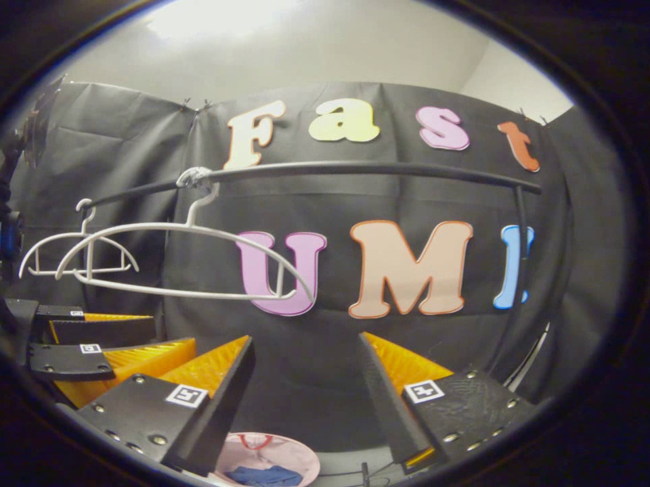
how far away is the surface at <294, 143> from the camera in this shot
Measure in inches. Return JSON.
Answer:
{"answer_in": 26.3}
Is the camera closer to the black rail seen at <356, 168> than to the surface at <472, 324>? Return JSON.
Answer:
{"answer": true}
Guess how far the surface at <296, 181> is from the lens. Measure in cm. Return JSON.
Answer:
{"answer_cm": 65.2}
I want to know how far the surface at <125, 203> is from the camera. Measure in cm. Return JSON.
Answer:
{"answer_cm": 48.8}
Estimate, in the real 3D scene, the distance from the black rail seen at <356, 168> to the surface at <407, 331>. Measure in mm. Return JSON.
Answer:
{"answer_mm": 571}
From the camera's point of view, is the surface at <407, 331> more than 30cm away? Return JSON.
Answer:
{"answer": true}
